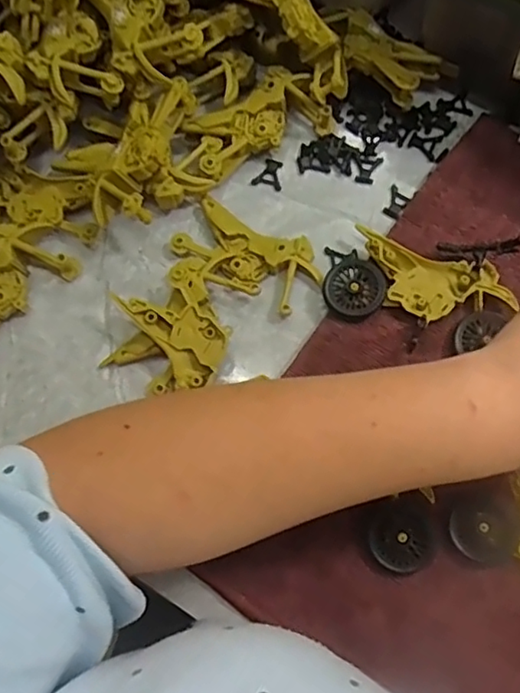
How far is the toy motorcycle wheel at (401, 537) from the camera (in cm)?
33.2
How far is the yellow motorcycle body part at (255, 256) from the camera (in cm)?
38.9
